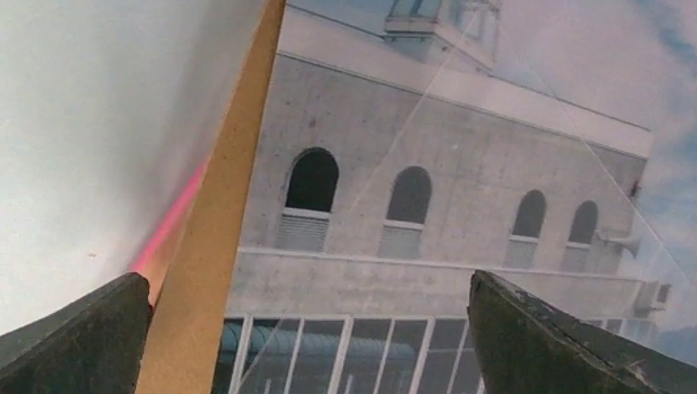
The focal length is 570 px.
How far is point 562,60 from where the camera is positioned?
0.235 metres

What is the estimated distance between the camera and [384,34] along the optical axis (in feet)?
0.621

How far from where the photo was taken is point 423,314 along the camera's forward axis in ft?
0.708

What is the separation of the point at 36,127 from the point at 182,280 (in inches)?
2.25

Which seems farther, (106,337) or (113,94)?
(113,94)

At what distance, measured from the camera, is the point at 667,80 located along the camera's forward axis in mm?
273

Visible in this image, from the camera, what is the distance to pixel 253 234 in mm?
174

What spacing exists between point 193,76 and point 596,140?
17.9 centimetres

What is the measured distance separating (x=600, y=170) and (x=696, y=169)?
0.077 m

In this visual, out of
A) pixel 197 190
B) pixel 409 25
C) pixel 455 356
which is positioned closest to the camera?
pixel 197 190

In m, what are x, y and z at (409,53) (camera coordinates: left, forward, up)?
(-0.020, 0.195, 0.049)

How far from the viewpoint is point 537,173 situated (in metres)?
0.237

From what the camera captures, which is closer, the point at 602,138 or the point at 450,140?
the point at 450,140

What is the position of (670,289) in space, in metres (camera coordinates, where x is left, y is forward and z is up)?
(-0.169, 0.306, -0.049)

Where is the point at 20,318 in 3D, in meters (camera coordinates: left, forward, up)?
(0.091, 0.147, -0.034)

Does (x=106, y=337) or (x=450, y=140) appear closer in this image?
(x=106, y=337)

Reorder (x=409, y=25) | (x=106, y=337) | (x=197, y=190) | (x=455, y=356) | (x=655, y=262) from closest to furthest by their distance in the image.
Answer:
(x=106, y=337), (x=197, y=190), (x=409, y=25), (x=455, y=356), (x=655, y=262)

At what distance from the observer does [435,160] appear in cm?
20.7

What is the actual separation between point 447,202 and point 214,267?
0.092m

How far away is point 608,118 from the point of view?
0.256m

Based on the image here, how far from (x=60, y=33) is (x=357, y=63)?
88 mm

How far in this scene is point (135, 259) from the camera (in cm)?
16.1

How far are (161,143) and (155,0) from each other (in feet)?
0.127
